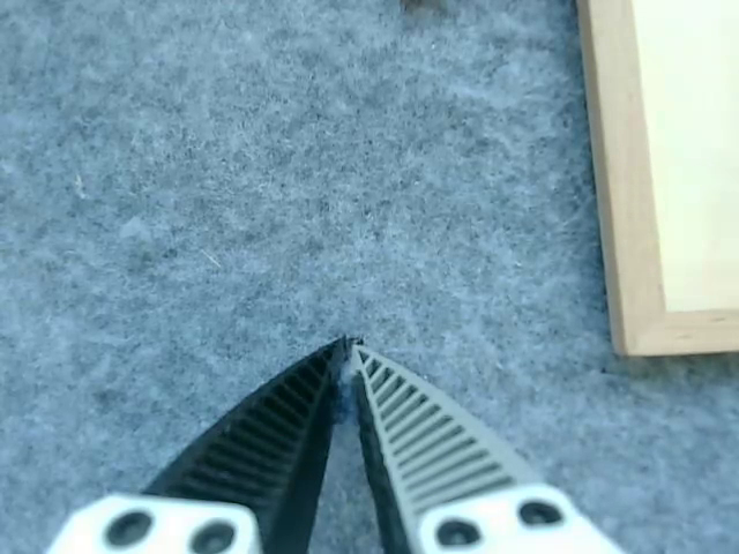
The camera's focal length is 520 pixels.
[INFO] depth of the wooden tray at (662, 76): 124 mm
